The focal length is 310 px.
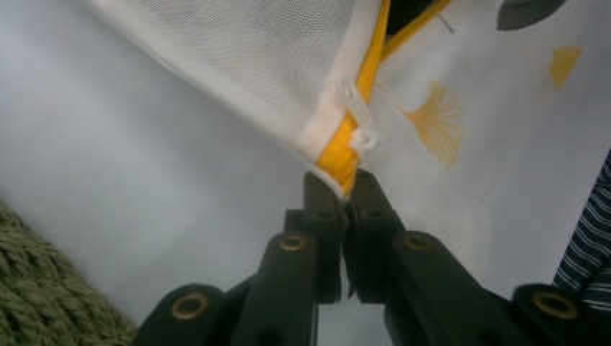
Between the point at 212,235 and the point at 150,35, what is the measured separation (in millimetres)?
87

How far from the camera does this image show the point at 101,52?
0.178 m

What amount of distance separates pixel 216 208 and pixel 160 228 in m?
0.027

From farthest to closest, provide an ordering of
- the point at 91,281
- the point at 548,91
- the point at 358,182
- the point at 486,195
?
the point at 548,91
the point at 486,195
the point at 91,281
the point at 358,182

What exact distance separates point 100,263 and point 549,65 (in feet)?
0.916

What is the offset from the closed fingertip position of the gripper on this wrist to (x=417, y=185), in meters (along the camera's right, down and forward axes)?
(0.043, 0.004, 0.037)

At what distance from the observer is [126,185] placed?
0.497 ft

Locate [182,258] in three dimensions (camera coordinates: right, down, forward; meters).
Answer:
(-0.056, 0.039, 0.141)

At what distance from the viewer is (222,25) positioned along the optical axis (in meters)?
0.094

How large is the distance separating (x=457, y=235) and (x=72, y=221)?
7.01 inches

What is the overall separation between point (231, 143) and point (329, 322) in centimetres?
9.8

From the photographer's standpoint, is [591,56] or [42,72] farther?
[591,56]

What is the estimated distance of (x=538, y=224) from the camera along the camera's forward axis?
0.527 ft

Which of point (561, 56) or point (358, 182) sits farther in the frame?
point (561, 56)

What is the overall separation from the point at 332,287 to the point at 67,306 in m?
0.095

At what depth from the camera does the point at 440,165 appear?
162mm

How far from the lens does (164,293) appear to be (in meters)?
0.136

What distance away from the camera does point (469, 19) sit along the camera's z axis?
0.201 m

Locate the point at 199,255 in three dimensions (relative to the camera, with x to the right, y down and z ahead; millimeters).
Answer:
(-48, 38, 142)

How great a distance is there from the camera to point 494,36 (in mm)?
203

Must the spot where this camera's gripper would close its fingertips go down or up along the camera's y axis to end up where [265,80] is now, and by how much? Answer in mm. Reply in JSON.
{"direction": "up", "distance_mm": 29}

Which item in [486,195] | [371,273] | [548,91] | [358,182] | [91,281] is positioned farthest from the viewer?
[548,91]

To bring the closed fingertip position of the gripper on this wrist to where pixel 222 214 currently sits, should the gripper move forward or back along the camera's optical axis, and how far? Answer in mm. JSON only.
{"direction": "forward", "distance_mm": 38}

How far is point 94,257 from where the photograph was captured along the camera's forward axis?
5.47 inches

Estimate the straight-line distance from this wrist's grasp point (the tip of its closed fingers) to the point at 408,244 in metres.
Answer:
0.048

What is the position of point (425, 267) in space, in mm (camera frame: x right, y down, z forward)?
(23, 18, 59)

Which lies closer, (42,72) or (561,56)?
(42,72)
